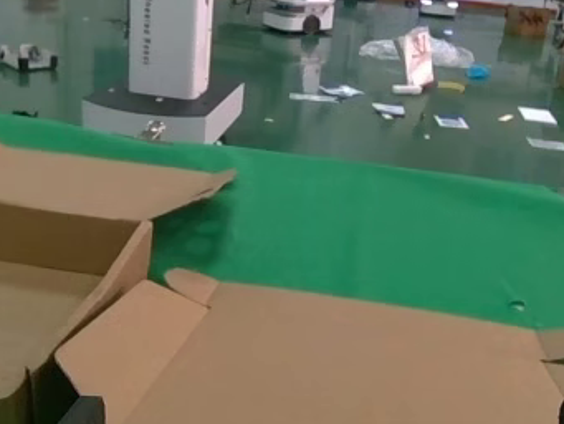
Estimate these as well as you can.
distance from camera to pixel 248,47: 4.87 m.
measured depth of pixel 220,380: 0.37 m.
depth to pixel 28,73: 3.83 m.
range to pixel 490,80: 4.57 m.
range to pixel 351,125: 3.43 m.
pixel 472,419 distance from viewpoint: 0.36 m.
